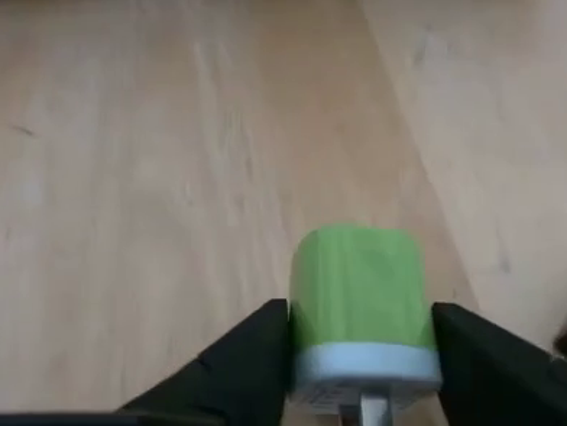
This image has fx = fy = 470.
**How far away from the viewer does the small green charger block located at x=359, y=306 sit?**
9.1 centimetres

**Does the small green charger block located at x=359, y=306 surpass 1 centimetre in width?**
Yes

